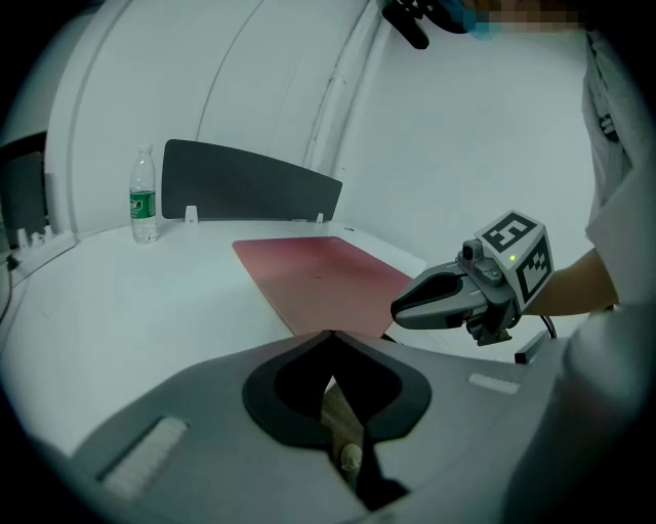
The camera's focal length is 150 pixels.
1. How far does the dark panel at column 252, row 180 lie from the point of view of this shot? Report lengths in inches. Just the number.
19.2
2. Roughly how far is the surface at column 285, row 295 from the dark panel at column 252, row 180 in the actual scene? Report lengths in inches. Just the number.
18.2
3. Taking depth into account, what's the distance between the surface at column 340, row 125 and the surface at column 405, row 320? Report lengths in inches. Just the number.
41.2
